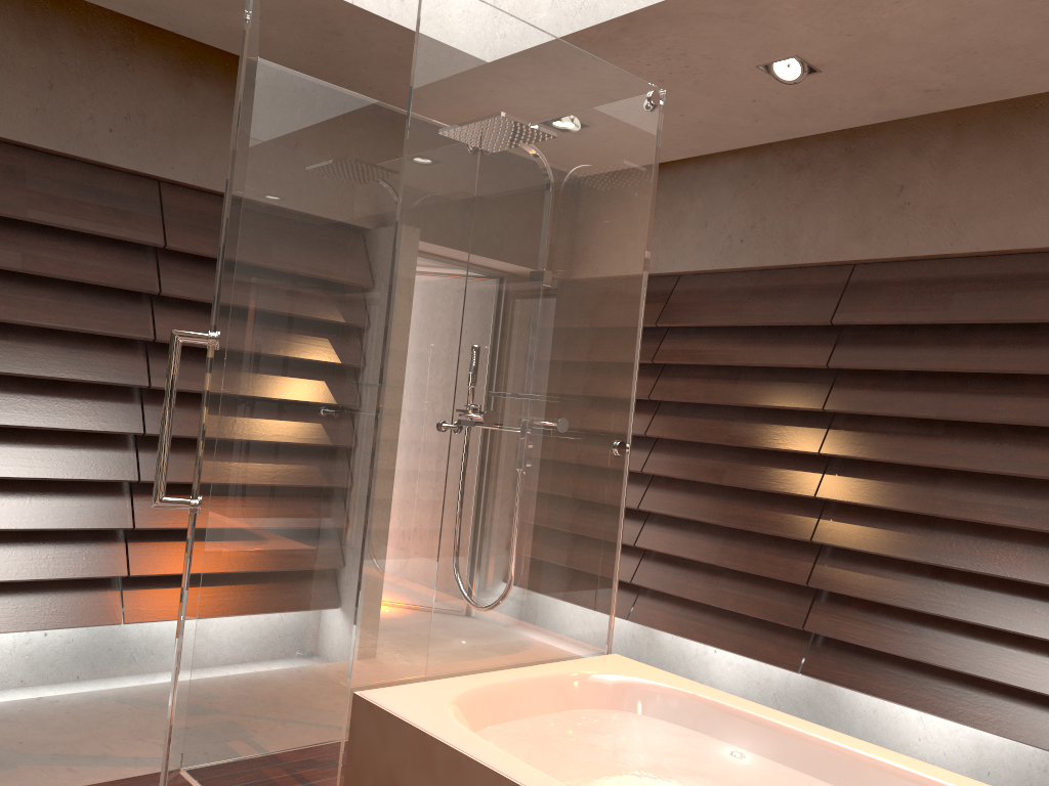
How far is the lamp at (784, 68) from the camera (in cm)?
323.4
